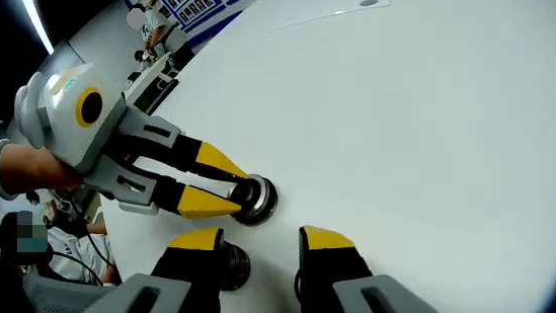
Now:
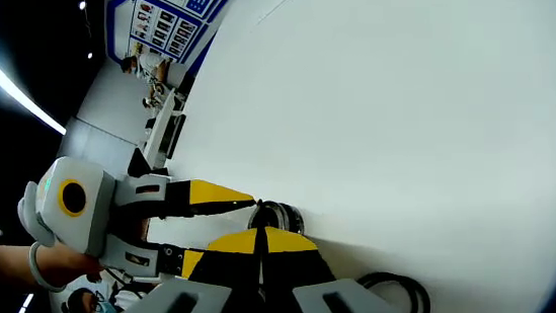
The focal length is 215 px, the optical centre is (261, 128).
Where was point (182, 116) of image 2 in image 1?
[175, 82]
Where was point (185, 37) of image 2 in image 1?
[200, 9]
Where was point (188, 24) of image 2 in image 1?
out of view
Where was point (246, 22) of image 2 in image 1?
[268, 22]
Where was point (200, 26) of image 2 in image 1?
[217, 4]
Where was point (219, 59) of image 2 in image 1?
[229, 43]
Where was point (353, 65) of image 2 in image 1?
[352, 97]
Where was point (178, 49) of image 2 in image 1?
[188, 17]
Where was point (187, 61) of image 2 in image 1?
[191, 31]
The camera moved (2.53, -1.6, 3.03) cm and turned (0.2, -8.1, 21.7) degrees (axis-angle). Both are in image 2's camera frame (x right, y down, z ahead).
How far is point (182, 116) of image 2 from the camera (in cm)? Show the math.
Same point in image 1: (175, 82)
Lens distortion: too large to triangulate
Depth ≈ 66.1 cm
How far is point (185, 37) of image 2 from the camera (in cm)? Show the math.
Same point in image 1: (200, 9)
Lens distortion: too large to triangulate
Depth ≈ 280.3 cm
